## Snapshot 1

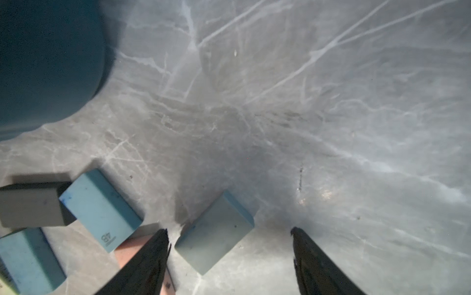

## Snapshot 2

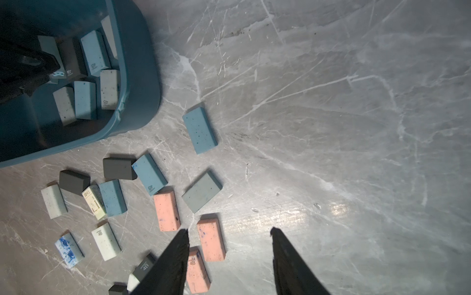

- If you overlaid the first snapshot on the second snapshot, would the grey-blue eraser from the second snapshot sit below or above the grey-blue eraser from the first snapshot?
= above
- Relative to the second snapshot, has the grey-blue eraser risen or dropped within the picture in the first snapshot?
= dropped
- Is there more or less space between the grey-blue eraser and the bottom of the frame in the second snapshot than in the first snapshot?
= more
